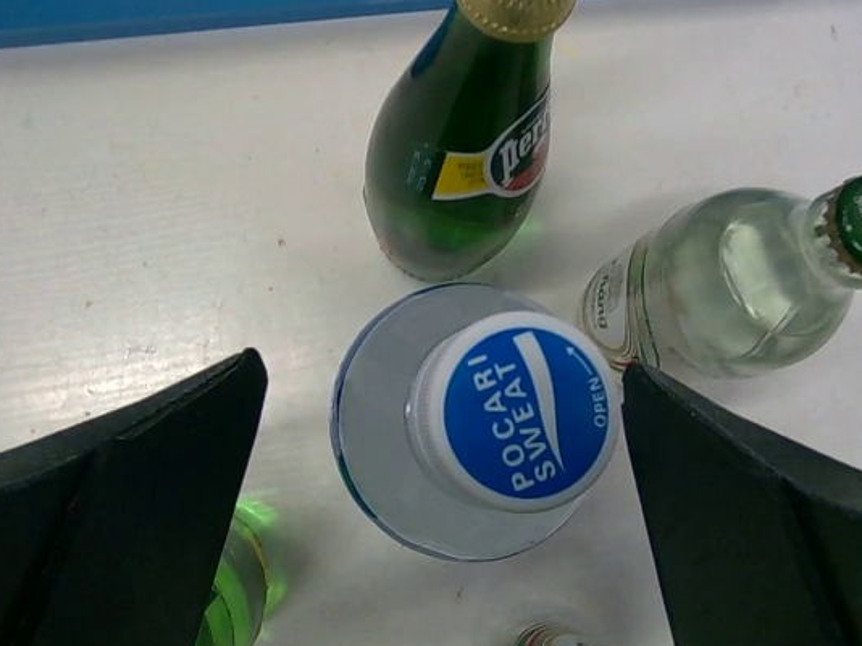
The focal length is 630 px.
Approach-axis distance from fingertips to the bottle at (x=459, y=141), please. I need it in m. 0.072 metres.
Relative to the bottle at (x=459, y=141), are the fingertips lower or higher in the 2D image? Lower.
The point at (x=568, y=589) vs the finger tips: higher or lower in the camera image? Lower.
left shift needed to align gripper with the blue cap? No.
